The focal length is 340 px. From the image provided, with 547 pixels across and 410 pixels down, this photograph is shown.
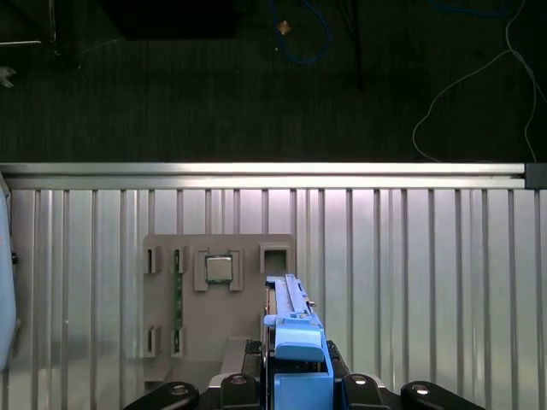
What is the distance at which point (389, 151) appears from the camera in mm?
1324

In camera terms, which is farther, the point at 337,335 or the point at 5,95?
the point at 5,95

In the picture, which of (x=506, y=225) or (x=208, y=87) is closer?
(x=506, y=225)

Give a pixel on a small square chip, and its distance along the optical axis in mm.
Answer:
[220,269], 451 mm

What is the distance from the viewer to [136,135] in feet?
4.27

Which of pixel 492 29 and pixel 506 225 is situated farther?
pixel 492 29

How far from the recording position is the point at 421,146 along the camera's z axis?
4.361 feet

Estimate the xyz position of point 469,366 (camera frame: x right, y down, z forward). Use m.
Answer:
(0.280, 0.225, 0.477)

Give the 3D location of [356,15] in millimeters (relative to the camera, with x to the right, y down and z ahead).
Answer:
(300, -697, 1209)

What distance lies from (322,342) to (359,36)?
1364 millimetres

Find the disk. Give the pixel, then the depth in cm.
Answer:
[291,301], 17.1 cm

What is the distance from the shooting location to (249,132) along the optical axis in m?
1.31

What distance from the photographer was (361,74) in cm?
131.7

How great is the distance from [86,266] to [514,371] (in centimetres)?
62.6

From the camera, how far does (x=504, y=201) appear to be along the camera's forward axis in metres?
0.49

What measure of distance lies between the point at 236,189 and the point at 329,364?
372 millimetres

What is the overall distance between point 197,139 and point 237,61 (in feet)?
1.12

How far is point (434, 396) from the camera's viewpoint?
99 mm

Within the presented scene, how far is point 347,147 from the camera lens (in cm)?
131.8
